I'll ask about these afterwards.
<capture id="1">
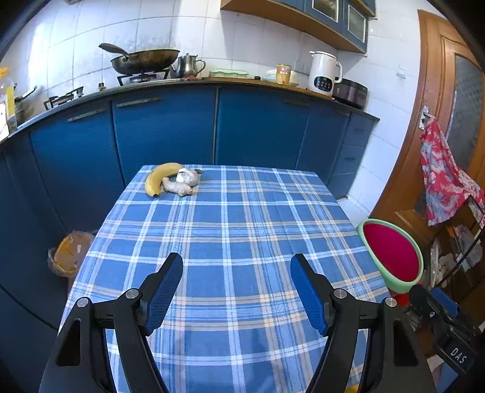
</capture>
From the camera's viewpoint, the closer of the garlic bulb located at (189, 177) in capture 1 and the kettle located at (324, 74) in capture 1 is the garlic bulb.
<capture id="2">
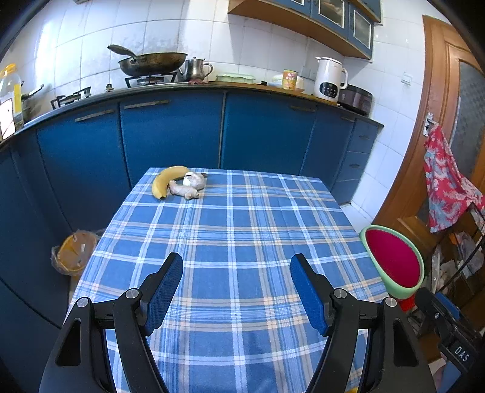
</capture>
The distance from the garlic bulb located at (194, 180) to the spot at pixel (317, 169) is 85.6 cm.
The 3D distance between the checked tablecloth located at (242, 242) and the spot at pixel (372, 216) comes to 148.9 cm.
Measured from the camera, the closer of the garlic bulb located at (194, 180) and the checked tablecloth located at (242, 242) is the checked tablecloth.
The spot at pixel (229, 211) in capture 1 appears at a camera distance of 38.5 cm.
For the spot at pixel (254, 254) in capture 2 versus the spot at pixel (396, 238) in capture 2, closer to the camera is the spot at pixel (254, 254) in capture 2.
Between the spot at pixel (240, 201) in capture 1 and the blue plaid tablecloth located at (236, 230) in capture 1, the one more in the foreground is the blue plaid tablecloth located at (236, 230) in capture 1.
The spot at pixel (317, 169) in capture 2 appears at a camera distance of 103.8 cm.
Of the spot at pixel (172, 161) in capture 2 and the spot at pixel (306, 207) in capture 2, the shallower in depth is the spot at pixel (306, 207) in capture 2.
